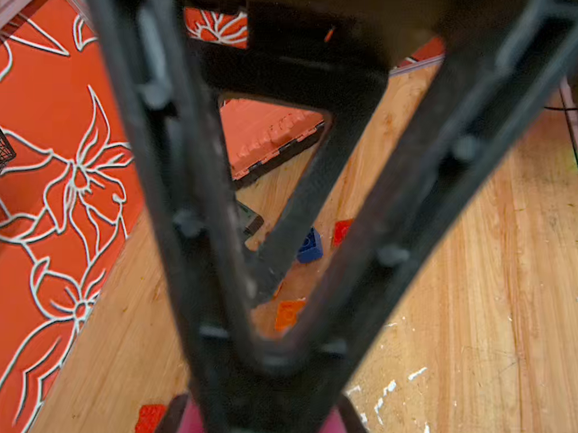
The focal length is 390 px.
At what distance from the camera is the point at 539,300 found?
363mm

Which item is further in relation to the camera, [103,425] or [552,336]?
[103,425]

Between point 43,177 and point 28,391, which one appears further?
point 43,177

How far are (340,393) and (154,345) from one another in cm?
55.1

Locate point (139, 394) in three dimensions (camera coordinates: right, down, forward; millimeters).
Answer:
(-204, 224, 518)

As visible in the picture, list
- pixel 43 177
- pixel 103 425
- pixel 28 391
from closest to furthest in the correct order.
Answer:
pixel 103 425 < pixel 28 391 < pixel 43 177

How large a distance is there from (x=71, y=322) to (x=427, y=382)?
2.006 feet

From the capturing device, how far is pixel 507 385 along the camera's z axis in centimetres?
33.8

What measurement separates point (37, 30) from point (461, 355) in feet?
2.711

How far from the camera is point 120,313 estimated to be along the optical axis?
2.082ft

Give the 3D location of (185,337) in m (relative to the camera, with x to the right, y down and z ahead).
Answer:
(-0.017, 0.018, 0.062)

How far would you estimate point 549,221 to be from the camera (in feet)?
1.303

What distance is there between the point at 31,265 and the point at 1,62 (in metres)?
0.331

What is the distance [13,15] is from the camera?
2.046ft

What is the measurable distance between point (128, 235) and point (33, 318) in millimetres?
214

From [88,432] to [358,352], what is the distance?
0.598 metres

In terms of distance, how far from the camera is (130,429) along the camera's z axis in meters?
0.492

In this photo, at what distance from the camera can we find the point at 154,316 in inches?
23.18

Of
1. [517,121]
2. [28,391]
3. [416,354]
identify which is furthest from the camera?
[28,391]

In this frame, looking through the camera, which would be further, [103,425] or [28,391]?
[28,391]

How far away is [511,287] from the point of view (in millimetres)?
380

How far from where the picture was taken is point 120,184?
80.4cm

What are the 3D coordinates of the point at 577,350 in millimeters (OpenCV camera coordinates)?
(228, 99, 331)
